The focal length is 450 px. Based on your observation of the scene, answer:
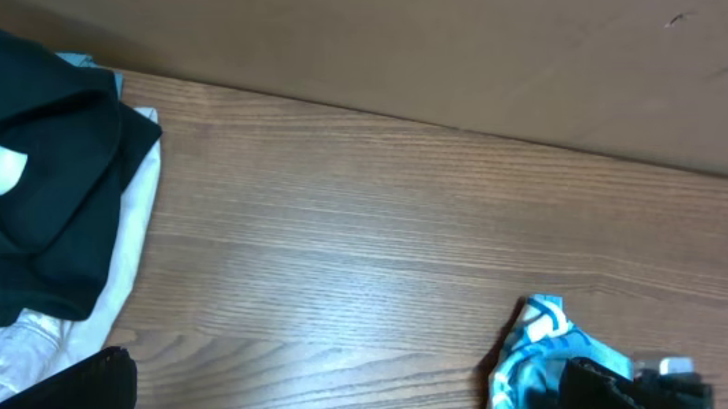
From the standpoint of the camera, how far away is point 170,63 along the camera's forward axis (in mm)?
436

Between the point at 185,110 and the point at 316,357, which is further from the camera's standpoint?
the point at 185,110

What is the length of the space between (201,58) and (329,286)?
253 millimetres

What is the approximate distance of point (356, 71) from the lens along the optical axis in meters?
0.421

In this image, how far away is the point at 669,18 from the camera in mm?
314

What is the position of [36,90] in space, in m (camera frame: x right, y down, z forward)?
(-0.208, -0.072, 0.275)

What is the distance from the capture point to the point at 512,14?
323mm

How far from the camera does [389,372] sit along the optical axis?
432 millimetres

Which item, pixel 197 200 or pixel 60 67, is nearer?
pixel 60 67

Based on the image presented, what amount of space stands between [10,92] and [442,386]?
0.428 m

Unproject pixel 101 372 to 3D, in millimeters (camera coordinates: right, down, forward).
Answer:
(-49, 32, 81)

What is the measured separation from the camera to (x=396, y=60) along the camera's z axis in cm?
39.6

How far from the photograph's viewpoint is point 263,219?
443 millimetres

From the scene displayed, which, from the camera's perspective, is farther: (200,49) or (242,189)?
(242,189)

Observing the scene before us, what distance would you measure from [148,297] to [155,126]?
155 mm

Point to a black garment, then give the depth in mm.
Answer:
[8, 186], 274 mm

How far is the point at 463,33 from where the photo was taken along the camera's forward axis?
13.72 inches

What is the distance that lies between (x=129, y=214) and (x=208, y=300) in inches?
4.18
